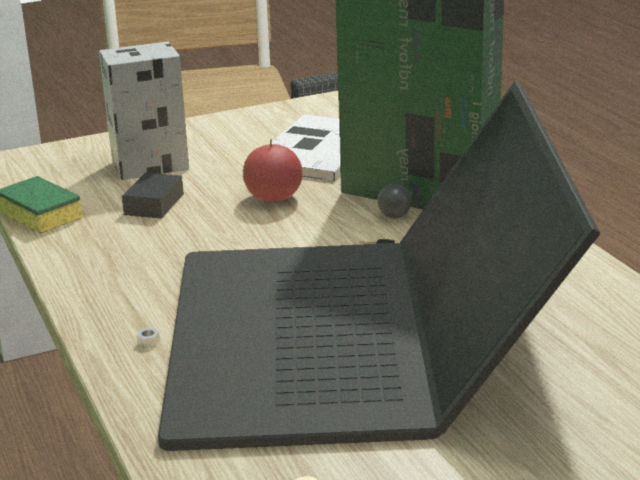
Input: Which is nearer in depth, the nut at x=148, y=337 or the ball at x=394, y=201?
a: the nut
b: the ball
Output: a
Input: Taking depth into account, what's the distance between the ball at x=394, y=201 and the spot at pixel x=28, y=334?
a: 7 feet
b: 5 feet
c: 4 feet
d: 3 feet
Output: b
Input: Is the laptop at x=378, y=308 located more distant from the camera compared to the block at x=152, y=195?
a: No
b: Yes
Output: a
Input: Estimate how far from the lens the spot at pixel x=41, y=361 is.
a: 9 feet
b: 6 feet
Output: a
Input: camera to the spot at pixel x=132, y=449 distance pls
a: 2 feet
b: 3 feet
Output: b
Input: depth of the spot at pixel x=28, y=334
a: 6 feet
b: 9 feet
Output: b
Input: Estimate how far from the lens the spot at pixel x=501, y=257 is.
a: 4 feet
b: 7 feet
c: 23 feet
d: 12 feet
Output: a
